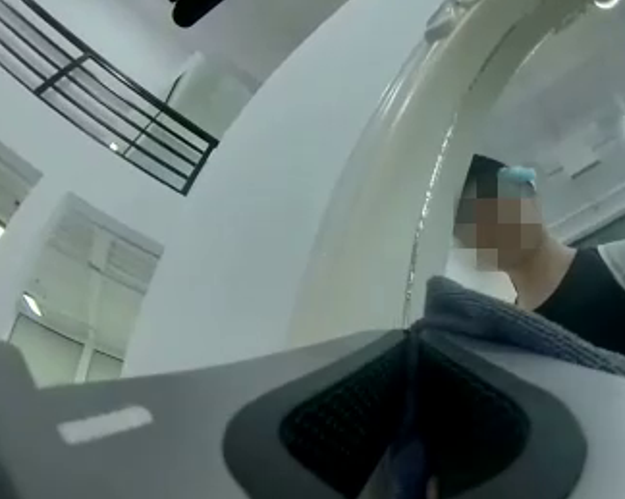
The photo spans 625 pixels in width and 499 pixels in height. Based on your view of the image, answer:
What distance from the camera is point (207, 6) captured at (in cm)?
24.3

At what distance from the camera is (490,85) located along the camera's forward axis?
15.6cm

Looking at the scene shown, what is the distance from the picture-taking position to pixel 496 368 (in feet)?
0.233

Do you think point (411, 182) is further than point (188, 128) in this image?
No

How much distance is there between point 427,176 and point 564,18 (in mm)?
195

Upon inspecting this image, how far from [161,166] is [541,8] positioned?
2.911m

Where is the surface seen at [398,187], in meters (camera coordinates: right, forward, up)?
(0.043, 0.143, 0.031)

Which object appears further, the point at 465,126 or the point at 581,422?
the point at 465,126

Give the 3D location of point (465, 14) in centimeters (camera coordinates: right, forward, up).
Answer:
(9.5, 13.9, 16.1)

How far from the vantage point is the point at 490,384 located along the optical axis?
0.217ft

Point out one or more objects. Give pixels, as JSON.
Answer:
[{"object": "cloth", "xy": [568, 347]}]

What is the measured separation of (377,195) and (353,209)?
0.045ft

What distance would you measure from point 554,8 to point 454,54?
0.367 ft

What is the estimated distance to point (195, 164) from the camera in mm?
2751

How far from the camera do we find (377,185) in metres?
0.141

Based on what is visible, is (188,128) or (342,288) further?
(188,128)

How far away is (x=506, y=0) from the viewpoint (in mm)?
127

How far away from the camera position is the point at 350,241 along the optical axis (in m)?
0.137
